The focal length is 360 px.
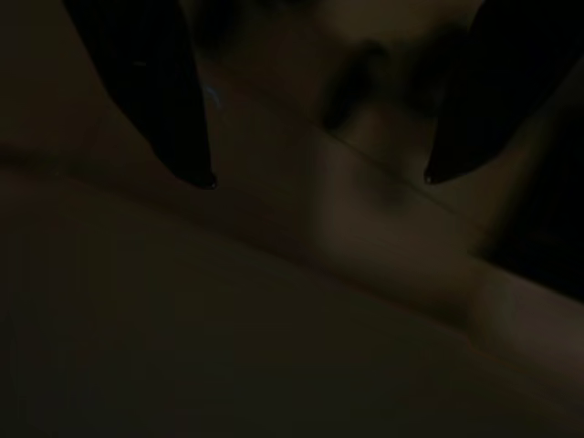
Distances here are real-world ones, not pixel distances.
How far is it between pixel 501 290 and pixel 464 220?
0.196 m

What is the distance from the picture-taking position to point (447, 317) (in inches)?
33.65

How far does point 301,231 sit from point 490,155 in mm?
735

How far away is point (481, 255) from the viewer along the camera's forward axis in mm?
887

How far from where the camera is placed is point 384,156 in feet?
2.634

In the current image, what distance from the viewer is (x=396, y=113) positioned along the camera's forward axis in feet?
2.555

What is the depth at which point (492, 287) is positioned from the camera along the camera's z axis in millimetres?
882

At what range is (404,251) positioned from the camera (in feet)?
2.781

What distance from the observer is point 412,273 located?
2.833 feet

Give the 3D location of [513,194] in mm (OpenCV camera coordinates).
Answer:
(531, -76, 851)

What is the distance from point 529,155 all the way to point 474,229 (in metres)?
0.207

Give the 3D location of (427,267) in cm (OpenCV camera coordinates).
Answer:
(33.0, 9.8, 86.5)

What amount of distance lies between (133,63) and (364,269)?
0.850 meters

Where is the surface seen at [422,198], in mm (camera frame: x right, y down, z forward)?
(302, -65, 824)

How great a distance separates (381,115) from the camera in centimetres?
78.2

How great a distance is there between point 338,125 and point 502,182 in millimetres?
419

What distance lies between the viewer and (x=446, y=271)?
0.877 m
